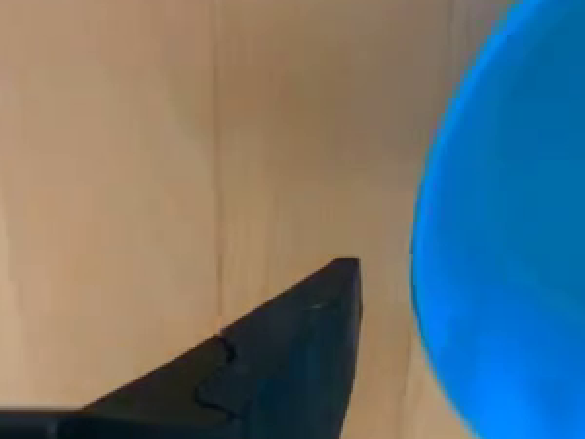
Please report the distance between the lens and pixel <301, 223>.
=> about 14.8 cm
Which one is deeper in the image, pixel <418, 406> or pixel <322, 102>?
=> pixel <418, 406>
i need the depth for pixel <496, 320>
=> about 12.7 cm
Along the viewing direction, how far away is pixel <404, 118>?
=> about 13.3 cm
Give me the range from the camera to pixel <147, 18>.
=> about 13.3 cm
How much distance separates the camera from pixel <207, 4>?
=> about 13.0 cm
how far pixel <301, 223> from pixel <322, 102>
=> about 2.9 cm
